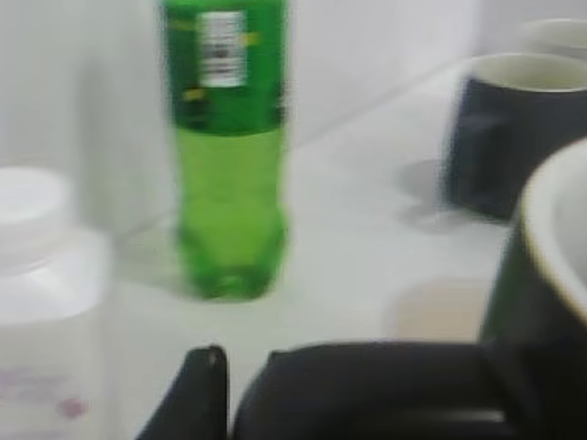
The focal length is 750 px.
Query: Find the distance between the black loop handle @ column 380, row 403 and the camera.
Result: 85 millimeters
Query: Verify: the spot at column 362, row 310 has smaller depth from the camera than the spot at column 32, row 241. (yes/no)
Result: No
Query: In this picture, how far from the camera is the spot at column 196, row 101?
Result: 335 millimeters
